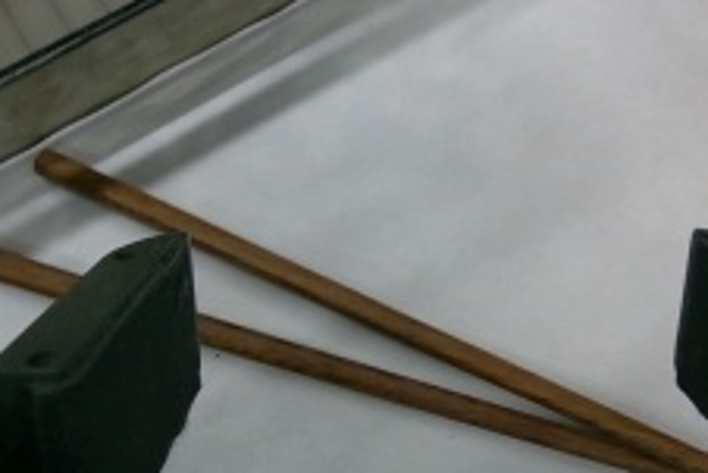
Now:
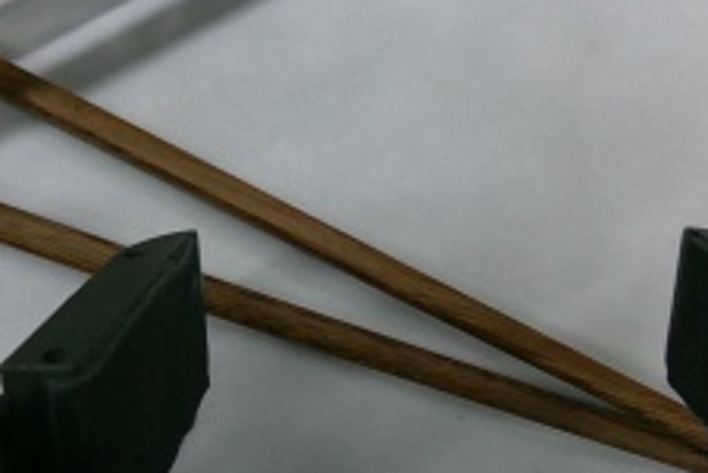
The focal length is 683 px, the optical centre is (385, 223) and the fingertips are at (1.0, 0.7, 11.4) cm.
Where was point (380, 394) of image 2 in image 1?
[383, 419]
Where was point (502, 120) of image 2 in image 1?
[472, 196]
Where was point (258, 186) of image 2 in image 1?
[282, 255]
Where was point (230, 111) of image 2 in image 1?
[260, 198]
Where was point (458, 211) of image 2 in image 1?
[441, 268]
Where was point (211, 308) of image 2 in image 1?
[247, 350]
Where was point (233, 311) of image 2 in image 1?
[265, 354]
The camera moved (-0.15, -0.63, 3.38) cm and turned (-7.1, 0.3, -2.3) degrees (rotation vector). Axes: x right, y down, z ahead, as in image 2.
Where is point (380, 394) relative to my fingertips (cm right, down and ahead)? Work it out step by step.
In image 1: (383, 419)
Lens distortion: small
With the camera's turn undone = (383, 419) rotated by (7.1, -0.3, 2.3) degrees = (374, 330)
Shift in y = 330 - 394 = -64 px
Pixels from centre = 330 - 223 = 107 px
Depth = (focal length · move down - pixels from centre · move ahead) / shift = (683 · (-0.63) - 107 · 3.38) / (-64) = (-430.29 - 361.66) / (-64) = -791.95 / (-64) = 12.4 cm
Right of the camera = (x - centre x) · depth / focal length = (380 - 385) · 12.4 / 683 = -0.1 cm
Down from the camera = (y - centre y) · depth / focal length = (394 - 223) · 12.4 / 683 = 3.1 cm
From the fingertips = (right, down, depth) - fingertips = (-0.1, 3.1, 12.4) - (1.0, 0.7, 11.4) = (-1.1, 2.4, 1.0) cm
Between the fingers? no
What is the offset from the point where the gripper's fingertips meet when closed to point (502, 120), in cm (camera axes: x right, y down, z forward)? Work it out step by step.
In image 1: (472, 196)
Lens distortion: small
With the camera's turn undone = (472, 196) rotated by (7.1, -0.3, 2.3) degrees = (472, 114)
Shift in x = 472 - 502 = -30 px
Pixels from centre = 472 - 385 = 87 px
Depth = (focal length · move right - pixels from centre · move ahead) / shift = (683 · (-0.15) - 87 · 3.38) / (-30) = (-102.45 - 294.06) / (-30) = -396.51 / (-30) = 13.2 cm
Right of the camera = (x - centre x) · depth / focal length = (502 - 385) · 13.2 / 683 = 2.3 cm
Down from the camera = (y - centre y) · depth / focal length = (120 - 223) · 13.2 / 683 = -2.0 cm
From the fingertips = (right, down, depth) - fingertips = (2.3, -2.0, 13.2) - (1.0, 0.7, 11.4) = (1.3, -2.7, 1.8) cm
Between the fingers? no
